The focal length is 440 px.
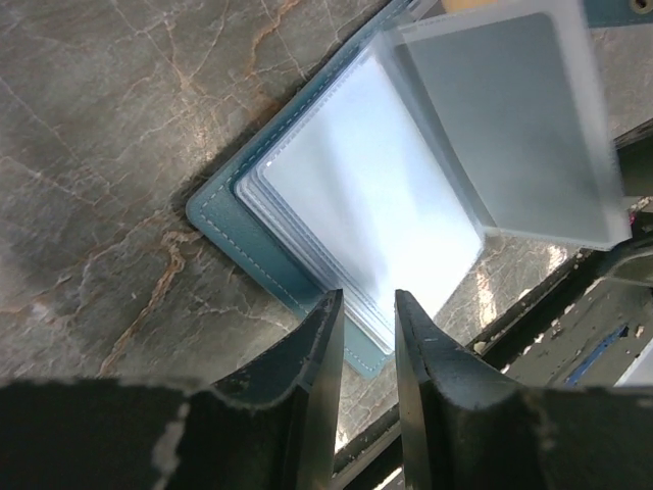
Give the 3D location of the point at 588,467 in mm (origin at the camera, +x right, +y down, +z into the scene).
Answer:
(18, 15, 28)

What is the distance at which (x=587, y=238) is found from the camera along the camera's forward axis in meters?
0.143

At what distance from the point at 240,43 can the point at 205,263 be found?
6.2 cm

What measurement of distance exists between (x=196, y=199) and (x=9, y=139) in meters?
0.041

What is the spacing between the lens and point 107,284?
121 mm

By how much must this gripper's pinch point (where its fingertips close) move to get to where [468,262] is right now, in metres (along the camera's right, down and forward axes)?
(0.046, -0.011, 0.032)

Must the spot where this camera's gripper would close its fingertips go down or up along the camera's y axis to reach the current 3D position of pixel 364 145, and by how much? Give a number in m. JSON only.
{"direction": "up", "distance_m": 0.051}

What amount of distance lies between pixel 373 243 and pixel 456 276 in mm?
47

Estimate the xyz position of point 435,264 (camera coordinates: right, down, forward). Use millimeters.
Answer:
(43, 8, 171)

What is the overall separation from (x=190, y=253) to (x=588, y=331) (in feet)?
0.895

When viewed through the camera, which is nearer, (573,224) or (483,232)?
(573,224)

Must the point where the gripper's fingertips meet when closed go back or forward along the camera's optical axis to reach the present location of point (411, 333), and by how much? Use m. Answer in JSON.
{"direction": "back", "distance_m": 0.046}

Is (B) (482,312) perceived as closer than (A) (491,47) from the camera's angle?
No

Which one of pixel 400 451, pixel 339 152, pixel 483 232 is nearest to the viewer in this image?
pixel 339 152

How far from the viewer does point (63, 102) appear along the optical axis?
10.7cm

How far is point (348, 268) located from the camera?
0.150m

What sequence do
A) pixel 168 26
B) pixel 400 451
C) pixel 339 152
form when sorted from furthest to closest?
1. pixel 400 451
2. pixel 339 152
3. pixel 168 26

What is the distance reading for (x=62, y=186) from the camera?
0.111m

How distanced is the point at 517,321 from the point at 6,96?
0.809 feet

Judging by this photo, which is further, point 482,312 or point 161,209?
point 482,312

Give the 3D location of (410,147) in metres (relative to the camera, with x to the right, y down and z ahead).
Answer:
(0.029, -0.034, 0.151)

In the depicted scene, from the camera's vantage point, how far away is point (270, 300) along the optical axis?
0.148 m

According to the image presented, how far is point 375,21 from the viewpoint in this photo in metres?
0.143

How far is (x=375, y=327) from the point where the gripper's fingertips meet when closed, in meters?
0.020

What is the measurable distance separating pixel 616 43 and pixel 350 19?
0.177m

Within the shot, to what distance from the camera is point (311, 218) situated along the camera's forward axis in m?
0.137

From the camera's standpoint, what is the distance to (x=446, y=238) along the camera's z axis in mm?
171
